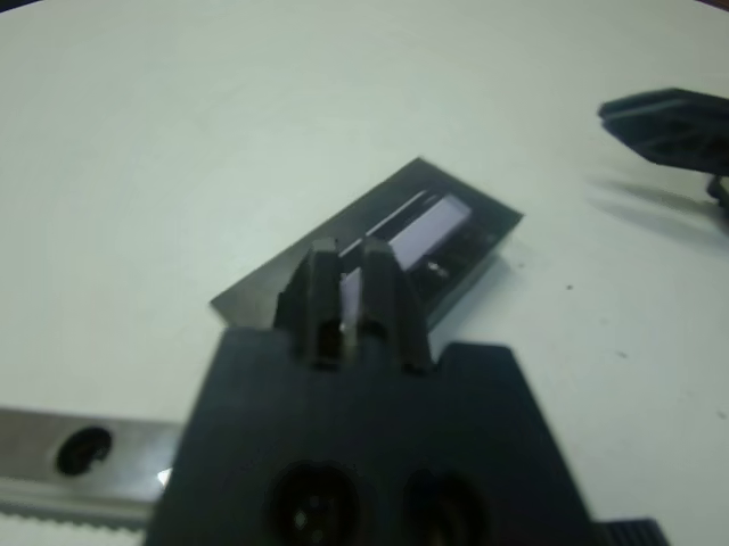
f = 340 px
Which sits closer to the camera, the point at (640, 36) or the point at (611, 452), in this frame?
=> The point at (611, 452)
Which sits closer to the camera, the point at (469, 68) or the point at (193, 273), in this frame?
=> The point at (193, 273)
Which sits closer to the camera, the point at (242, 131) or the point at (91, 254), in this frame?
=> The point at (91, 254)
